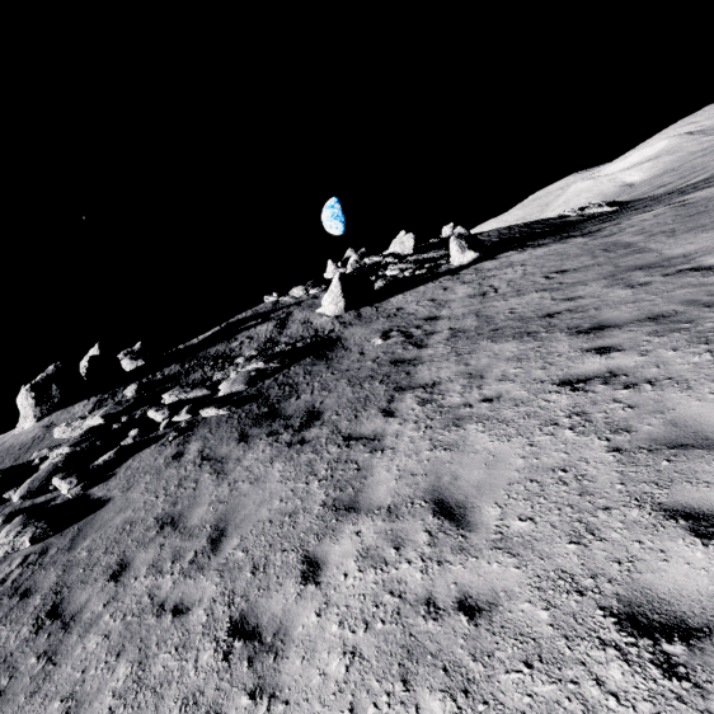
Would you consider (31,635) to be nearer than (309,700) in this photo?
No

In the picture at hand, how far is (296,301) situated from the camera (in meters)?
26.3

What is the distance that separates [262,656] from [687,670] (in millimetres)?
3727

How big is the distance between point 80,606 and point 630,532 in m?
7.88

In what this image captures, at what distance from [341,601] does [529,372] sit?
5120 mm

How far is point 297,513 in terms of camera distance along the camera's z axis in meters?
6.52

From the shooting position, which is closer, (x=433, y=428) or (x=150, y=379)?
(x=433, y=428)

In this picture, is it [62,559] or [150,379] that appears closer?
[62,559]

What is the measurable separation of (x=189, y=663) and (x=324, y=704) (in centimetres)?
202

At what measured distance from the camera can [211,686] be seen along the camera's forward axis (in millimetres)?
4144

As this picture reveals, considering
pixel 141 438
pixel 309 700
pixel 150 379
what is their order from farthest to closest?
1. pixel 150 379
2. pixel 141 438
3. pixel 309 700

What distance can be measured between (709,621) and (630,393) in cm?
335

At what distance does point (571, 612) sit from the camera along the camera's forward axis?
10.6ft

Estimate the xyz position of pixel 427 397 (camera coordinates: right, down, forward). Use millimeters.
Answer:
(1490, 858, 8720)

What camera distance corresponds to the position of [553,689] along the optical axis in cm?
281

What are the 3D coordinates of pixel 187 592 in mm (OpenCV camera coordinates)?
(-2467, 3420, 5732)

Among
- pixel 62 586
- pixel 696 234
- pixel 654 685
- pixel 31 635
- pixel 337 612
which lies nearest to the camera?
pixel 654 685

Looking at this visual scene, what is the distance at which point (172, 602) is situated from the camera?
18.6 ft

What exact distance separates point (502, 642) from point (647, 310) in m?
7.02

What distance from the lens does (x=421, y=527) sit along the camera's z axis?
4.97 meters

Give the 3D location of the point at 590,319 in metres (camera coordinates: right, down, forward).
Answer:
(4.84, -0.78, 8.69)

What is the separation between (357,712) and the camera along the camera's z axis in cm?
328

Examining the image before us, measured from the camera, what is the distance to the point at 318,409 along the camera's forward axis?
10611 millimetres
